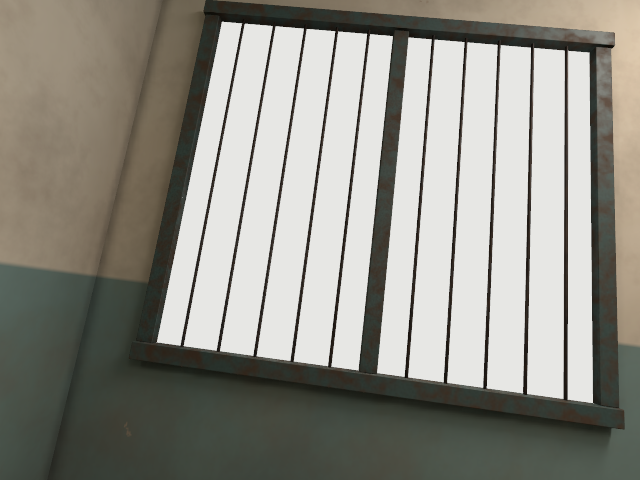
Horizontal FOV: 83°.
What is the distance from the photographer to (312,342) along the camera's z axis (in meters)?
1.052

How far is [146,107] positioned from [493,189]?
45.80 inches

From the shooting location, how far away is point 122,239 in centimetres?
113.7

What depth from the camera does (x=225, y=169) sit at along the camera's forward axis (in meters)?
1.162

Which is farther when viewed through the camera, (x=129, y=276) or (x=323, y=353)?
(x=129, y=276)

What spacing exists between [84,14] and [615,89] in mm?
1604

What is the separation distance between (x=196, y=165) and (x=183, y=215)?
170 mm

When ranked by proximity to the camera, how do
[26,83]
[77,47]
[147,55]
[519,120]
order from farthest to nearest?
[147,55], [519,120], [77,47], [26,83]

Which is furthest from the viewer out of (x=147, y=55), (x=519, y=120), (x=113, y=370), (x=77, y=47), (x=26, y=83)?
(x=147, y=55)

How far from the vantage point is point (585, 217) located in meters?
1.091

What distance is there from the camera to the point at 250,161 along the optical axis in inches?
44.96

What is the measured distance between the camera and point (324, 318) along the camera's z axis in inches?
41.86

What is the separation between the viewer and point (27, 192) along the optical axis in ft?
2.765

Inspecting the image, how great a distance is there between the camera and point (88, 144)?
1019 mm

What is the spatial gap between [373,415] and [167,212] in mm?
856

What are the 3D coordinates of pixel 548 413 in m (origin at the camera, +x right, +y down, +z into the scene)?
(0.609, 0.462, 0.958)

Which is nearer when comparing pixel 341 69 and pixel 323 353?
pixel 323 353

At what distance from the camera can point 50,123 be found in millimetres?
884

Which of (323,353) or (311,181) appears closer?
(323,353)

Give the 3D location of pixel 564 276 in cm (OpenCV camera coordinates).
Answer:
(71.0, 10.6, 104.4)

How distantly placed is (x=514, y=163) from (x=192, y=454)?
1.292m

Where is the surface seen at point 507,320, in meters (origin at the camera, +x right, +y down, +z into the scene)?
(0.544, 0.234, 1.043)

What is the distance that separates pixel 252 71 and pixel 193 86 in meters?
0.203
